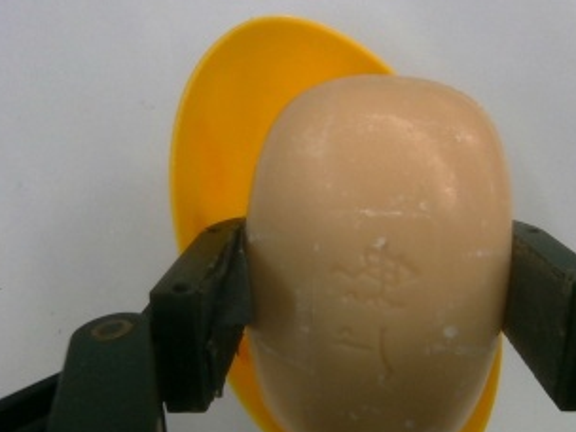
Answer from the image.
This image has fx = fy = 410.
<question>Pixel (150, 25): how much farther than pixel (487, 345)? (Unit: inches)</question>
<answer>3.4</answer>
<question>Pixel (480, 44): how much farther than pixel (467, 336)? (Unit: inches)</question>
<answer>3.4</answer>
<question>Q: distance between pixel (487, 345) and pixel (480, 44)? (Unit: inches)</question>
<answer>5.2</answer>
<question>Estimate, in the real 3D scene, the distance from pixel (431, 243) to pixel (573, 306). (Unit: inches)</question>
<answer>1.0</answer>
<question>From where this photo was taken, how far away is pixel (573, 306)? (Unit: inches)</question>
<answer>2.5</answer>
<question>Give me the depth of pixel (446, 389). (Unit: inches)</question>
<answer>3.1</answer>
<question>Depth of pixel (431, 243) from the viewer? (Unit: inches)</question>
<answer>2.8</answer>
